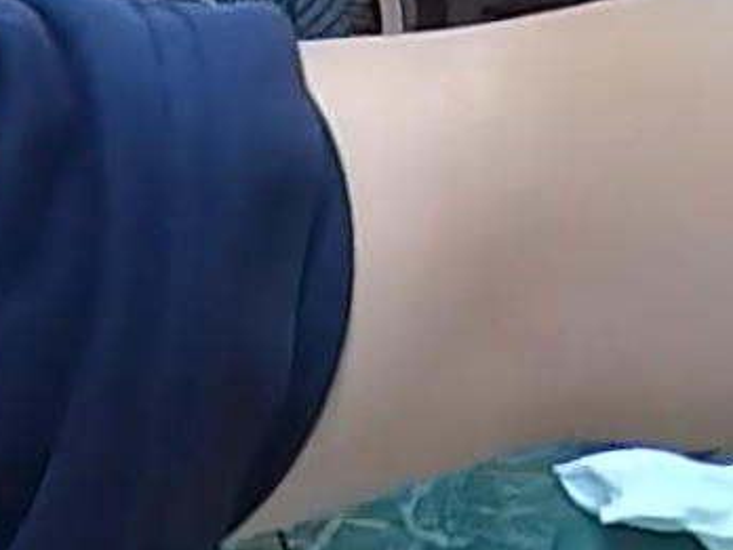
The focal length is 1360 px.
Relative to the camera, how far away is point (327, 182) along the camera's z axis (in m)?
0.201

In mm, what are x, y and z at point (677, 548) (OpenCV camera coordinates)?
(128, 113, 563)

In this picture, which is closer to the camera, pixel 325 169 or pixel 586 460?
pixel 325 169

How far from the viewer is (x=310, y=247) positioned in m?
0.196

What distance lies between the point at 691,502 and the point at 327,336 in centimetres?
37.9

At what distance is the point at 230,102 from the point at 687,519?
1.285 feet

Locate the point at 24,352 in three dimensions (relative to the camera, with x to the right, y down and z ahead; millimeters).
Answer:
(-43, 10, 175)

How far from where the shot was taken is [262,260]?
0.626ft

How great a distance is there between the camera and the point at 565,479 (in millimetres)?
593

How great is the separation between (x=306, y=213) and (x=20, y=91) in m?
0.043

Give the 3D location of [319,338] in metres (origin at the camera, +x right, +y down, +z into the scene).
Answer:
(-0.007, 0.009, 0.199)

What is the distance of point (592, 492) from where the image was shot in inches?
22.76

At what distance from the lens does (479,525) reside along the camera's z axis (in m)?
0.570

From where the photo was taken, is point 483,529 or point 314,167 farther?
point 483,529

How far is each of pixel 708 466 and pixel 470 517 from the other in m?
0.102

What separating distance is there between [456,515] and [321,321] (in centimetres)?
38.9

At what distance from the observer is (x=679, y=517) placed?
532 mm

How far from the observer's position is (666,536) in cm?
56.6

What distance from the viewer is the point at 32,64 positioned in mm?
186
